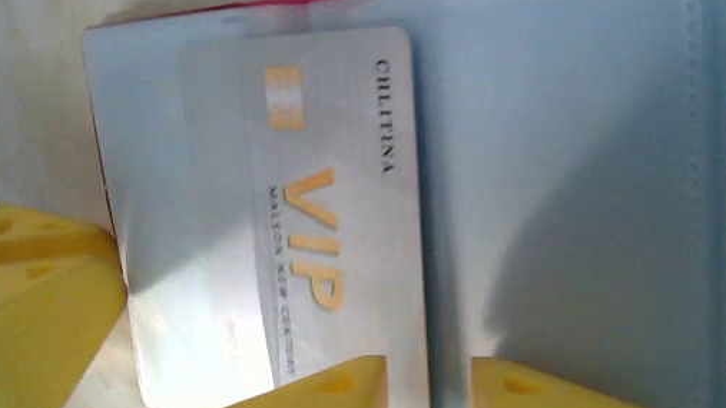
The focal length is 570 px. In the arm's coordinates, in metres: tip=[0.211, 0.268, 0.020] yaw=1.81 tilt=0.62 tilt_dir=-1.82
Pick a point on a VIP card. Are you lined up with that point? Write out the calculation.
VIP card: at (341, 252)
Going straight down, the gripper lands at: (434, 381)
Error right in the picture: about -0.019 m
Error up in the picture: about 0.019 m
Picture right, in the arm's axes = (cos(yaw), sin(yaw)) = (cos(1.81), sin(1.81)) = (-0.237, 0.972)
Picture up, in the arm's axes = (-sin(yaw), cos(yaw)) = (-0.972, -0.237)
Move = error right * picture right + error up * picture up = -0.019 * (-0.237, 0.972) + 0.019 * (-0.972, -0.237) = (-0.014, -0.023) m
Target = tip + move = (0.211, 0.268) + (-0.014, -0.023) = (0.197, 0.245) m
Length of the move = sqrt((-0.014)^2 + (-0.023)^2) = 0.027 m
Lined up (within 0.02 m)? 0.027 >= 0.02, so no
